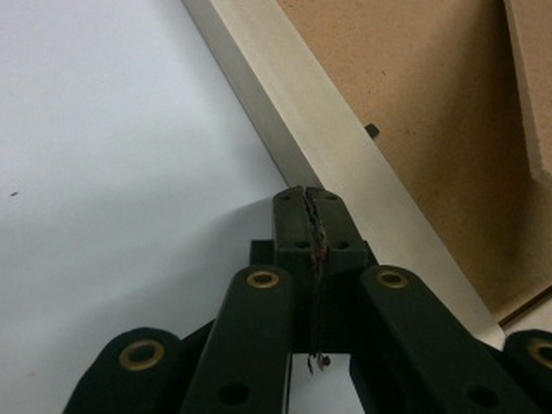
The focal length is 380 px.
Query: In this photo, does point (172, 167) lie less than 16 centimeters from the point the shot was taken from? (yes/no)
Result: yes
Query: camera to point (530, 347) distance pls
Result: I'd say 5.8 centimeters.
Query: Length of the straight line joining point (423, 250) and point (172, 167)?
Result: About 8.0 centimeters apart.
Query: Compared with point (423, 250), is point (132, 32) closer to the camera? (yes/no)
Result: no
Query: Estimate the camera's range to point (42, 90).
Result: That's 11.9 centimeters.
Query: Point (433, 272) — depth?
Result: Somewhere near 10.6 centimeters.
